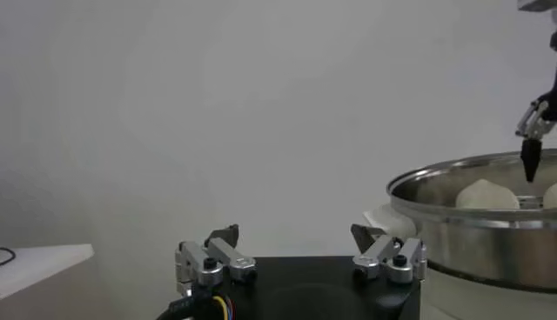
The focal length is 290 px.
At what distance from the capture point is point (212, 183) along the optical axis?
70.4cm

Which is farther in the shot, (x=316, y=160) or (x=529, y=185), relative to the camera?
(x=316, y=160)

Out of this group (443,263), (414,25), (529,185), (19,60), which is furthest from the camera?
(19,60)

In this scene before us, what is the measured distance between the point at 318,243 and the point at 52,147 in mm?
714

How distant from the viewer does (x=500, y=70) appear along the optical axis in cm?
63.0

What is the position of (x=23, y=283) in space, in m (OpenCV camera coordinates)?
(-0.357, 0.166, 0.398)

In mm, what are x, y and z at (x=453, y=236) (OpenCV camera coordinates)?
(174, 71, 283)

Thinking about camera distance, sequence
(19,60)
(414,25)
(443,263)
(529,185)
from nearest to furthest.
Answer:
(443,263) < (529,185) < (414,25) < (19,60)

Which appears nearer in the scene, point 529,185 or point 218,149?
point 529,185

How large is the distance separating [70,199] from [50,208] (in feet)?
0.211

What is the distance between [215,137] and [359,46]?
1.289 ft

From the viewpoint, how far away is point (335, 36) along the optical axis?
2.111 ft

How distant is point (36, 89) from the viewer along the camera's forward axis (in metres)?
0.707

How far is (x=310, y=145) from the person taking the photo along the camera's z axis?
67.8cm

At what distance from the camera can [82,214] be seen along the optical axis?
2.418ft

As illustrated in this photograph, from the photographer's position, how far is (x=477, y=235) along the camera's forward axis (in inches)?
10.43

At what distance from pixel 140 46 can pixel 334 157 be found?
53.1 centimetres

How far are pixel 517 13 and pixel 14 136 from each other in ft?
3.985

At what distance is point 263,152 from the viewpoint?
0.687m

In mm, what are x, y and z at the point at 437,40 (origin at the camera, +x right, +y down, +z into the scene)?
(351, -275, 630)

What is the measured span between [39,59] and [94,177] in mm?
316

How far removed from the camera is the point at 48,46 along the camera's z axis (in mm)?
694

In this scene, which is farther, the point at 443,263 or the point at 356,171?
the point at 356,171
